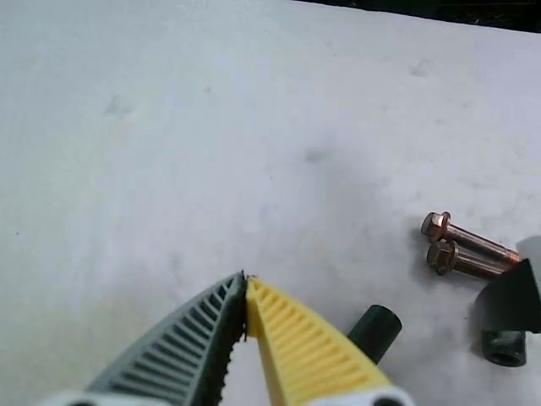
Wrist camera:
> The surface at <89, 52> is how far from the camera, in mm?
333 mm from the camera.
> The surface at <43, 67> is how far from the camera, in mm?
317 mm from the camera.
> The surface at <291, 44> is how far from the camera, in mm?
358 mm from the camera.
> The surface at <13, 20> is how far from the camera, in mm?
360 mm from the camera.
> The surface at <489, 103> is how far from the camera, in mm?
318 mm from the camera.
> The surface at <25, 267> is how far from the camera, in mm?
206 mm from the camera.
